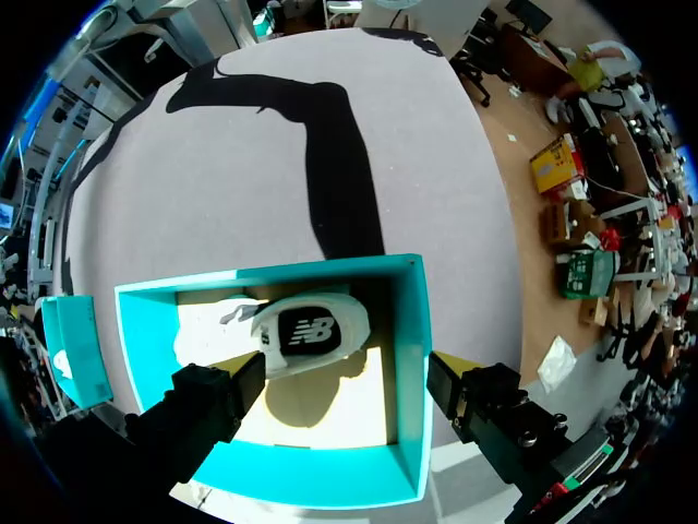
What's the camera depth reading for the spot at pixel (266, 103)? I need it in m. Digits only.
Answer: 0.348
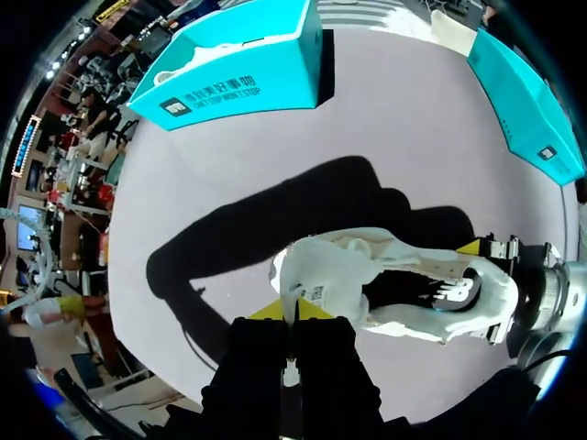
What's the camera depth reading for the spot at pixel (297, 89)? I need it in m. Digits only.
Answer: 0.233
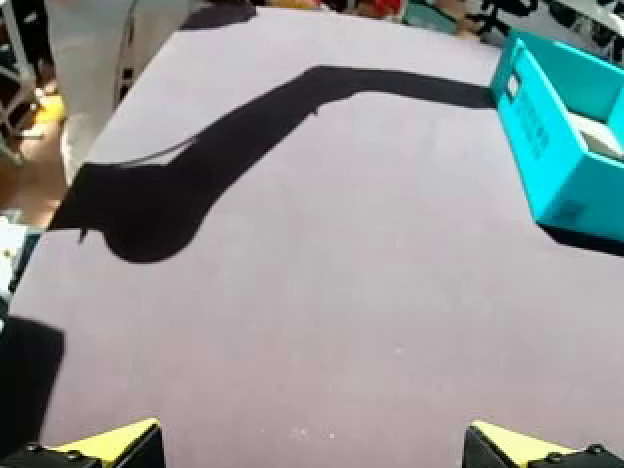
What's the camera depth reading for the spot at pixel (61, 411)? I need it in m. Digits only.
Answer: 0.330
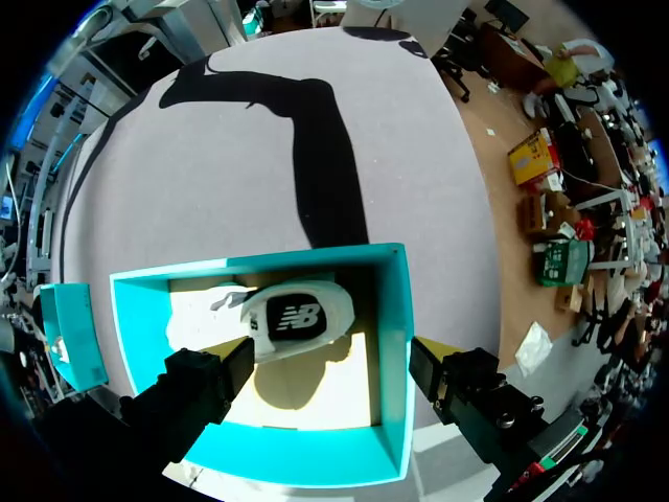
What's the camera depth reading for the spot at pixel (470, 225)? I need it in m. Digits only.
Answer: 0.322
